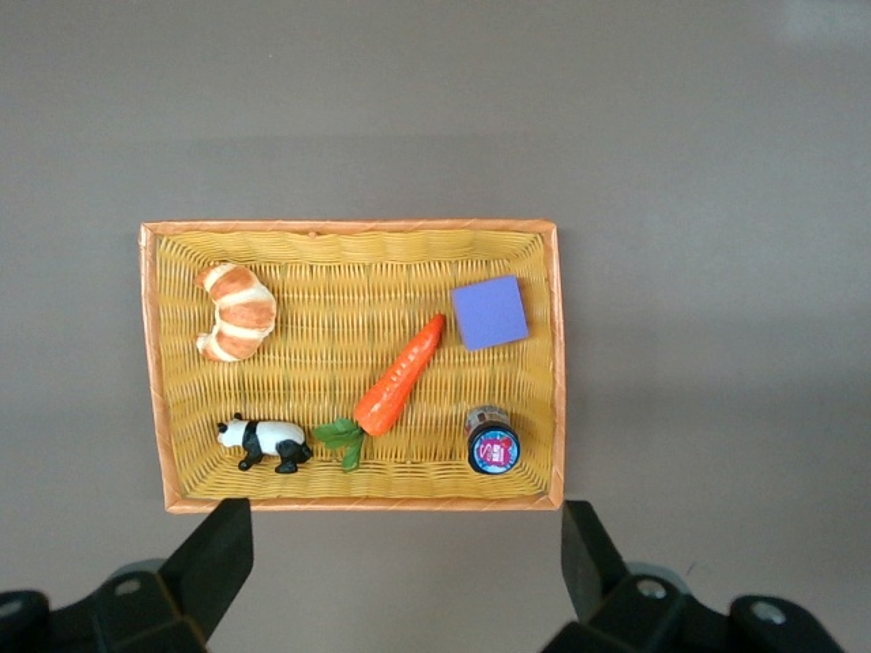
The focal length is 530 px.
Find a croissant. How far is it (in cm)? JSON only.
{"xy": [242, 299], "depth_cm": 50.9}
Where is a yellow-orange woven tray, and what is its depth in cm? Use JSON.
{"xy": [355, 286], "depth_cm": 55.7}
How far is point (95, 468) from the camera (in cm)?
57.6
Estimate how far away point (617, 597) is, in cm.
10.3
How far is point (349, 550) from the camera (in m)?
0.589
